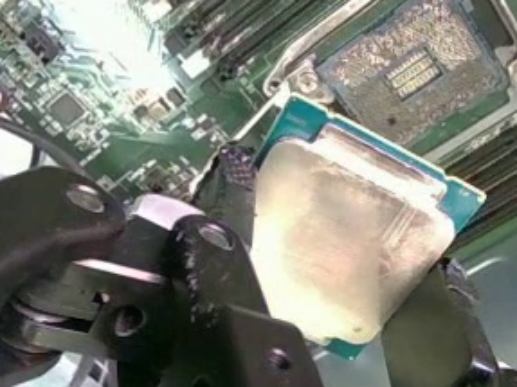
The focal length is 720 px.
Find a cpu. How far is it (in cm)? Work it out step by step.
Pixel: (348, 227)
Edges: (253, 186), (420, 278)
Apparent size = √((420 − 253)² + (278 − 186)²) = 191 px
Actual size ≈ 4.0 cm
Depth = focal length × actual size / apparent size = 720 × 4.0 / 191 = 15.1 cm
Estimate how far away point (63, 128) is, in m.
0.299
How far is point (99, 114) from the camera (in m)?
0.295
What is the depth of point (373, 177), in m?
0.141
